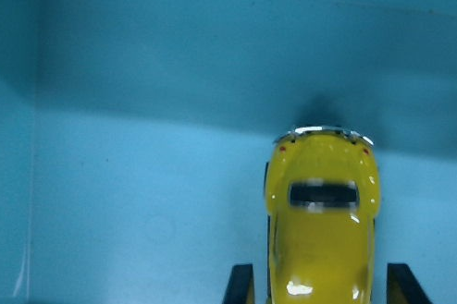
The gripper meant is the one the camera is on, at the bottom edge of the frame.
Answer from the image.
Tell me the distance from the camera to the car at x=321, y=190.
Roughly 0.156 m from the viewpoint.
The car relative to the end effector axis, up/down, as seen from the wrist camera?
0.038 m up in the tool frame.
